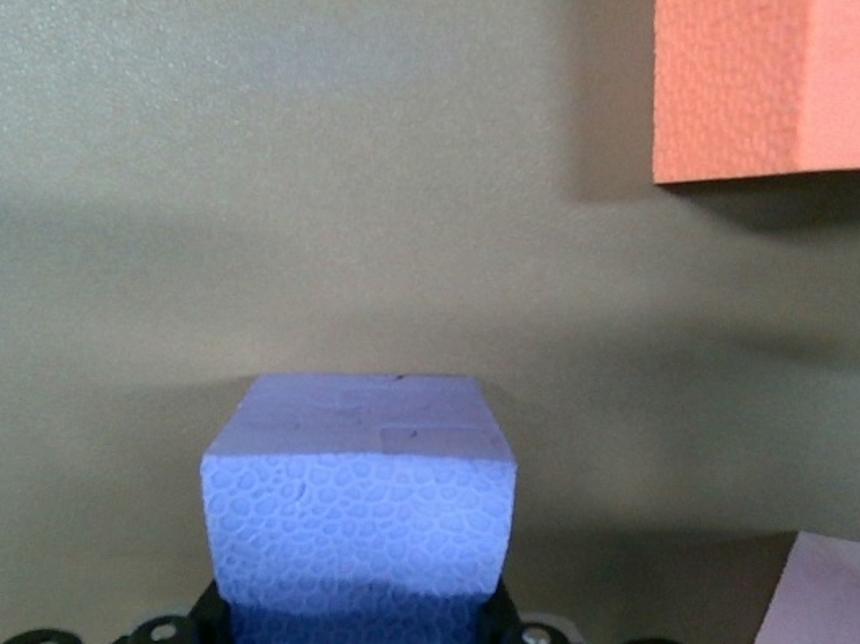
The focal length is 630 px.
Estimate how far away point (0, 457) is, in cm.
17.3
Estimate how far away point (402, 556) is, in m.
0.12
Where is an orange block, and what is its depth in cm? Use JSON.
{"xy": [786, 60], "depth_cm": 11.0}
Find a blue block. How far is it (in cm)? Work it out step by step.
Position in the image: (360, 490)
Edges: (212, 547), (506, 547)
Apparent size = 506 - 212 = 294 px
Real size ≈ 5.7 cm
Depth = focal length * real size / apparent size = 630 * 5.7 / 294 = 12.2 cm
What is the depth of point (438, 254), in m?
0.17
